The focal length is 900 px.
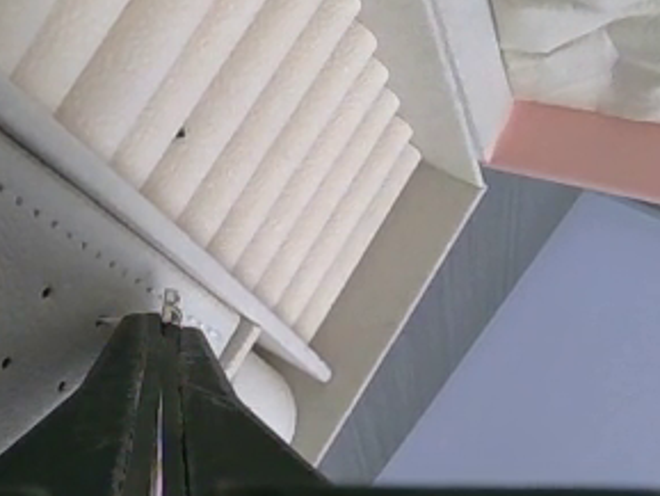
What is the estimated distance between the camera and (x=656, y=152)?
0.227 meters

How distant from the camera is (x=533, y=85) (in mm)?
228

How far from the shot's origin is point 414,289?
230 mm

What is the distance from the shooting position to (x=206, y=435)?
0.092m

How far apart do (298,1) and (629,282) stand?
0.600 metres

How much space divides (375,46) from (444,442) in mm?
501

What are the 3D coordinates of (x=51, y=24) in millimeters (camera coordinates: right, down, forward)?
(-36, -29, 112)

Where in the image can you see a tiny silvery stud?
(165, 305)

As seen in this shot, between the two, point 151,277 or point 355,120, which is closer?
point 151,277

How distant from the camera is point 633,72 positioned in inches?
8.19

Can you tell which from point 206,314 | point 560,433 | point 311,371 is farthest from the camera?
point 560,433

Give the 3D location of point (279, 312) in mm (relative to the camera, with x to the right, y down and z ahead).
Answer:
(-12, 15, 207)

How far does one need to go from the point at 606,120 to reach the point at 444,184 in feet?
0.135

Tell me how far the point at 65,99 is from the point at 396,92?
10.1 cm

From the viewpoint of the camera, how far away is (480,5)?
19.6 centimetres

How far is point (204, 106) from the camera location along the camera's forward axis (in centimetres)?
15.1

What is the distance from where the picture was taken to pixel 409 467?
641 mm

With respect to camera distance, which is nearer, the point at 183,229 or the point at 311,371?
the point at 183,229
